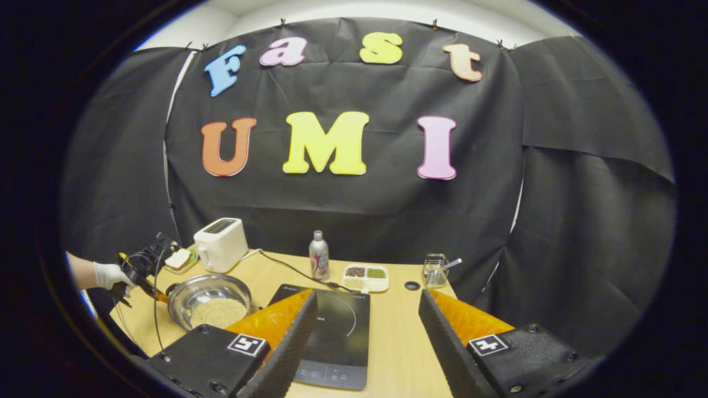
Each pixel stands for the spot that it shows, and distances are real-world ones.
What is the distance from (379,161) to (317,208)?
33.3cm

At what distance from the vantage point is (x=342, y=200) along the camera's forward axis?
85.6 centimetres

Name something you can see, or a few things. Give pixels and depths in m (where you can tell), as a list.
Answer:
- small glass container (434, 270)
- divided dish (365, 277): 0.679 m
- cooktop (339, 338): 0.363 m

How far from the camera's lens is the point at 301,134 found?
31.93 inches

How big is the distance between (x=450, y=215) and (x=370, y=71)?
0.777 meters

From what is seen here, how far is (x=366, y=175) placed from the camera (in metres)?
0.824

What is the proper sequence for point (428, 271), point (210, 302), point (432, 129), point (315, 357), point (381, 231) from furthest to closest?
point (381, 231), point (432, 129), point (428, 271), point (210, 302), point (315, 357)

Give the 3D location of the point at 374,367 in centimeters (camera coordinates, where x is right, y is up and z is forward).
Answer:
(3.7, -40.7, 30.4)

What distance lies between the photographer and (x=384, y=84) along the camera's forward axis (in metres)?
0.740

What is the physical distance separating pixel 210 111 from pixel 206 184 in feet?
1.430

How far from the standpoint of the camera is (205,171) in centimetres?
85.6

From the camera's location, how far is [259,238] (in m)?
0.925

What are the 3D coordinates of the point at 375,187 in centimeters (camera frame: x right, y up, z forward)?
(8.4, 5.3, 82.9)

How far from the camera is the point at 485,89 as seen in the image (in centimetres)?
65.7

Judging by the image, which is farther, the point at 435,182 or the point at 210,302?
the point at 435,182

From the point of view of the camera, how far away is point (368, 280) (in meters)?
0.657

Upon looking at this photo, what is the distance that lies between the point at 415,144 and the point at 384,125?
0.484 feet
